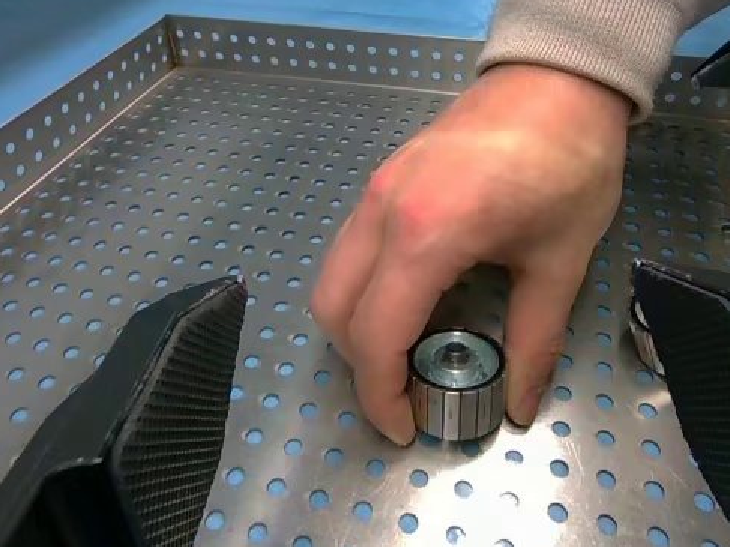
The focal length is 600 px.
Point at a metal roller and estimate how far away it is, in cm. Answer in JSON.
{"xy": [457, 371], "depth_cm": 19.4}
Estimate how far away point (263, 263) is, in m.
0.265
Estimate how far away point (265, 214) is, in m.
0.291
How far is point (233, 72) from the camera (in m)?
0.413
